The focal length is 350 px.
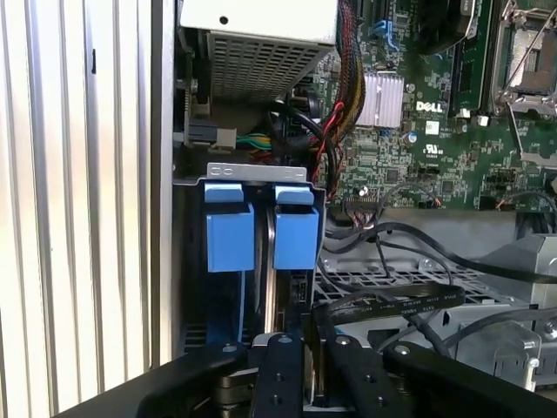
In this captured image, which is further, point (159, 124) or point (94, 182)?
point (94, 182)

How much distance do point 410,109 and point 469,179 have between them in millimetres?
92

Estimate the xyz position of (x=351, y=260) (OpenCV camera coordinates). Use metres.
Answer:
(0.068, 0.044, 0.321)

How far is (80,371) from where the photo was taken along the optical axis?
29.8cm

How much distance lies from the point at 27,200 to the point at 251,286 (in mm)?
214

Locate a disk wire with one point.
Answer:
(382,300)

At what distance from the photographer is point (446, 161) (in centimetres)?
31.8

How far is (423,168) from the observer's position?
0.310 m

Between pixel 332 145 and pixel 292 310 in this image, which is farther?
pixel 332 145

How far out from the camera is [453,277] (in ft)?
1.011

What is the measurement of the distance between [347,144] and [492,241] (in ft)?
0.634

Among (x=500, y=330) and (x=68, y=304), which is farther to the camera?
(x=68, y=304)

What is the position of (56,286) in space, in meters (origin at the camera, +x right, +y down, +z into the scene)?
(-0.186, 0.062, 0.286)

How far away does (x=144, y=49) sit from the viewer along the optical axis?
11.08 inches

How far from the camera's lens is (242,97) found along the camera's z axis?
253 mm

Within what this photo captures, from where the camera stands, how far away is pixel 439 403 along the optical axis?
91mm

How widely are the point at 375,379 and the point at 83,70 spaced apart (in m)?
0.304

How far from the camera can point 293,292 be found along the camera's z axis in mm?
166
